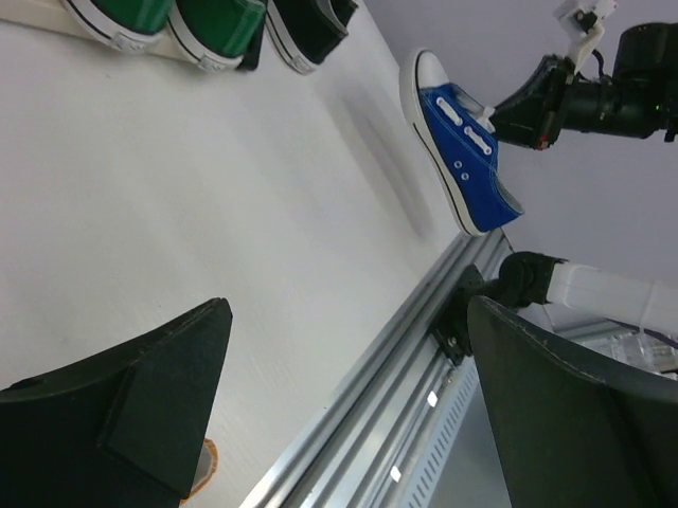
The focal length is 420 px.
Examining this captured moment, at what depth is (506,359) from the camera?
0.112 m

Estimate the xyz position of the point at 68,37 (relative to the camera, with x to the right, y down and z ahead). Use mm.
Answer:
(-216, -170, 320)

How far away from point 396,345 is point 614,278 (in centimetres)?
26.7

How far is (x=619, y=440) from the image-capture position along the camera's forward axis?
0.065 m

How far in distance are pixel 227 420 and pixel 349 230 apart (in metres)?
0.259

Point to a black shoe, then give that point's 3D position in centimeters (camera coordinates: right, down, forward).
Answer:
(306, 21), at (-4.5, -28.0, 49.3)

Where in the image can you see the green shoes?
[170,16]

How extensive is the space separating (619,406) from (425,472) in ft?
1.447

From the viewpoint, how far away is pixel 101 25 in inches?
11.56

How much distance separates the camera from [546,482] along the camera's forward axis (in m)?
0.090

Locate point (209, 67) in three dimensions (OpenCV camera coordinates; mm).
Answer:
(-121, -168, 367)

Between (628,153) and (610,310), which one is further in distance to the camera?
(628,153)

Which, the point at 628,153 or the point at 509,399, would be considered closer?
the point at 509,399

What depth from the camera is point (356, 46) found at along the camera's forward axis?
66.9 cm

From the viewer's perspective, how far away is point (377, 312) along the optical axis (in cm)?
48.6

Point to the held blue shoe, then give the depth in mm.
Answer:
(461,159), 516 mm

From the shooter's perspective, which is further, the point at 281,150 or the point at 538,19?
the point at 538,19

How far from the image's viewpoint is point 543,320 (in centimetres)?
85.8

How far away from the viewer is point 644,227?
2.411 ft

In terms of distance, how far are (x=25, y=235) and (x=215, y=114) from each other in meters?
0.206
